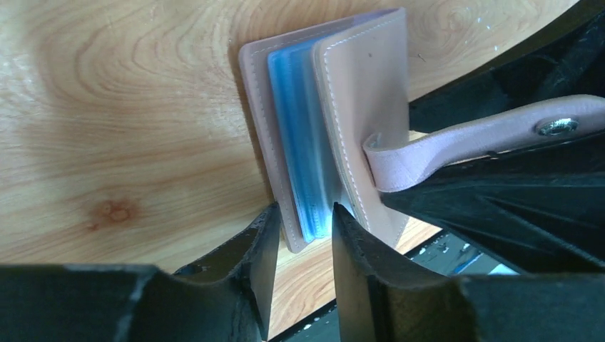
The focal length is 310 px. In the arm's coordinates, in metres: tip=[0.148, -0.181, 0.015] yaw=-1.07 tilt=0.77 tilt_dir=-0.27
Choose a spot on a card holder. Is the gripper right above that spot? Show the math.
Card holder: at (324, 71)
Spot straight below the gripper: (302, 208)
Error right in the picture ~ -0.013 m (measured parallel to the ground, though from here the point appears right of the landing spot)
Error up in the picture ~ 0.065 m
Picture right, in the arm's axes = (cos(yaw), sin(yaw)) = (cos(-1.07), sin(-1.07)) = (0.480, -0.877)
Picture up, in the arm's axes = (-sin(yaw), cos(yaw)) = (0.877, 0.480)
Move = error right * picture right + error up * picture up = -0.013 * (0.480, -0.877) + 0.065 * (0.877, 0.480) = (0.051, 0.043) m
Goal = tip + move = (0.148, -0.181) + (0.051, 0.043) = (0.199, -0.138) m
Length of the move = sqrt(0.051**2 + 0.043**2) = 0.067 m
Lined up (within 0.02 m)? 0.067 >= 0.02, so no
